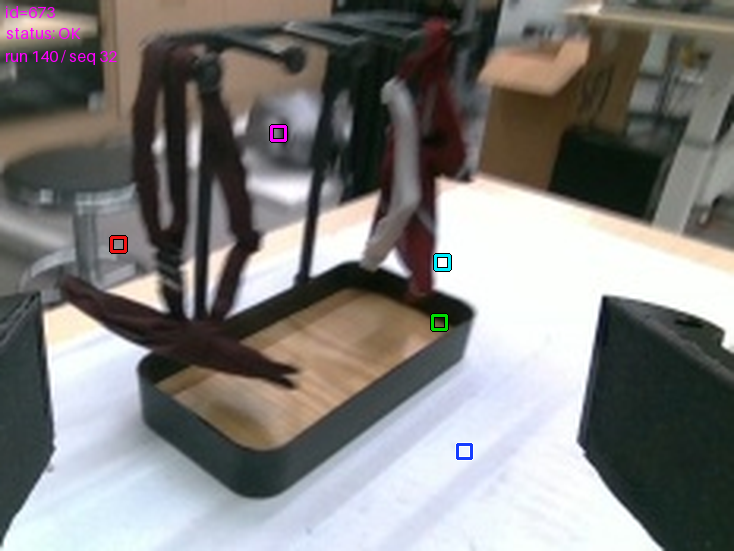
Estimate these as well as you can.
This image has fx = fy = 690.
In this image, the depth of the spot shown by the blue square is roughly 0.36 metres.
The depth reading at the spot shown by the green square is 0.46 metres.
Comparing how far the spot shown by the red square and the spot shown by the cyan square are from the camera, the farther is the spot shown by the red square.
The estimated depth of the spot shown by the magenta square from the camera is 2.48 metres.
